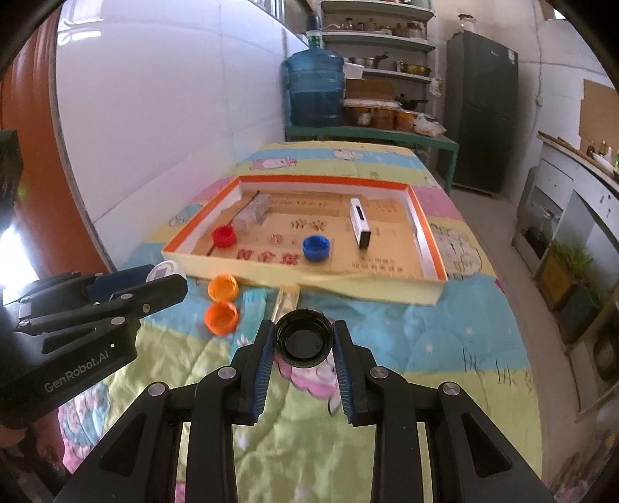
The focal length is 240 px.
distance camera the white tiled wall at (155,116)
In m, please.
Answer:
0.287 meters
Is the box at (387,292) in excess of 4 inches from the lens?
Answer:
yep
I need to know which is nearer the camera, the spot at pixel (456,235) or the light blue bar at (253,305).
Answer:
the light blue bar at (253,305)
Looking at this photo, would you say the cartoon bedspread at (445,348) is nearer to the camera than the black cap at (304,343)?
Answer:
nope
